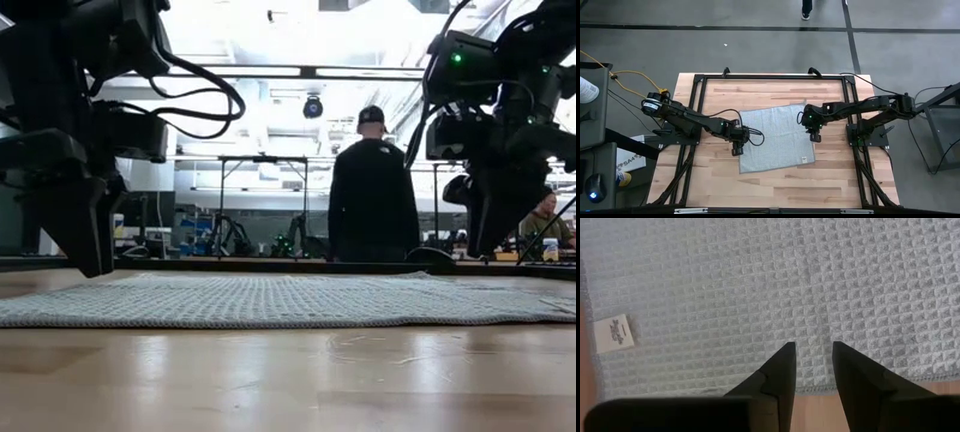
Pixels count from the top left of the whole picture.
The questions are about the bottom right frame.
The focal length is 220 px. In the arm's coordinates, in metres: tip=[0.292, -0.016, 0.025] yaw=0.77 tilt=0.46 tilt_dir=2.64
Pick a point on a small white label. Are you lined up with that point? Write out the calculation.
Small white label: pixel (612, 333)
Where the gripper would land: (819, 346)
Offset right in the image ≈ -0.155 m
Offset up in the image ≈ 0.007 m
Image right, in the arm's axes = (cos(yaw), sin(yaw)) = (cos(0.77), sin(0.77)) = (0.718, 0.696)
Image up, in the arm's axes = (-sin(yaw), cos(yaw)) = (-0.696, 0.718)
Move = offset right × image right + offset up × image up = -0.155 × (0.718, 0.696) + 0.007 × (-0.696, 0.718) = (-0.116, -0.103) m
Goal = tip + move = (0.292, -0.016) + (-0.116, -0.103) = (0.176, -0.119) m
Distance to move = √((-0.116)² + (-0.103)²) = 0.155 m
Lined up (within 0.02 m)? 0.155 ≥ 0.02, so no
